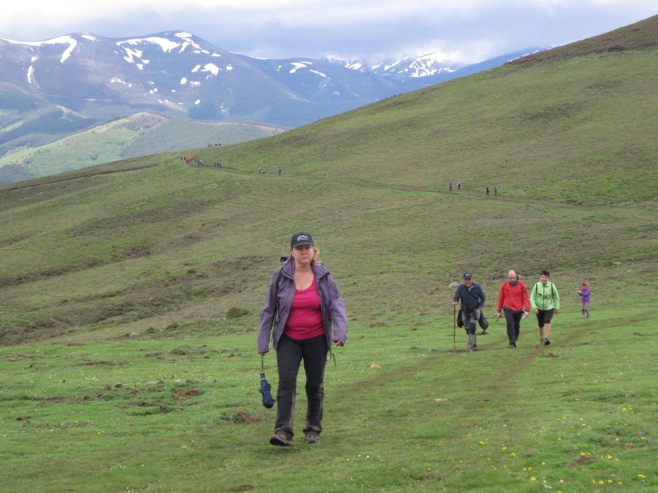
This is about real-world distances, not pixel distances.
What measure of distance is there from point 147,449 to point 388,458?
14.7 feet

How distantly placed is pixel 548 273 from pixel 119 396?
1443 centimetres

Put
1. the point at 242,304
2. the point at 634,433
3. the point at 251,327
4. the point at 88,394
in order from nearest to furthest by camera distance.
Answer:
the point at 634,433 < the point at 88,394 < the point at 251,327 < the point at 242,304

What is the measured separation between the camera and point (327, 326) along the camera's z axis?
12.8m

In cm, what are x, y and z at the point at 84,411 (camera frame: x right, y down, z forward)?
(-586, 395, 1727)

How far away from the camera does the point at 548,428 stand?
1284cm

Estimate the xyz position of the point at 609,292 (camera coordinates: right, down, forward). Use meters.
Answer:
(16.99, 2.81, 43.59)

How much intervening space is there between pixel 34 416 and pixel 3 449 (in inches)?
143

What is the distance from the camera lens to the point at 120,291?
61.0m

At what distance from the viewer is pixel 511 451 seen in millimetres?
11422

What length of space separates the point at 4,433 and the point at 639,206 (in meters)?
72.1

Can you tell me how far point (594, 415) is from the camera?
13555 mm

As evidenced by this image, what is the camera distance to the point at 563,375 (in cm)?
1898

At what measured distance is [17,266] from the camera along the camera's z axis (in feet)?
249

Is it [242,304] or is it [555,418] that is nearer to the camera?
[555,418]

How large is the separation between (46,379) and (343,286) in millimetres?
33967

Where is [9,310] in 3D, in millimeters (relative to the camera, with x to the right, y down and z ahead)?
(-25526, 5097, 57406)

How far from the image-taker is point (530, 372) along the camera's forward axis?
1994 centimetres

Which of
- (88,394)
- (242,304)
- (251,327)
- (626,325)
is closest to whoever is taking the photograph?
(88,394)

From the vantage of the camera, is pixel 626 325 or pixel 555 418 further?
pixel 626 325

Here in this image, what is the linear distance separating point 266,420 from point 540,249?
158 ft

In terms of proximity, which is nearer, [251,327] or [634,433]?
[634,433]

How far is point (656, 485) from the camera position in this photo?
30.8 ft
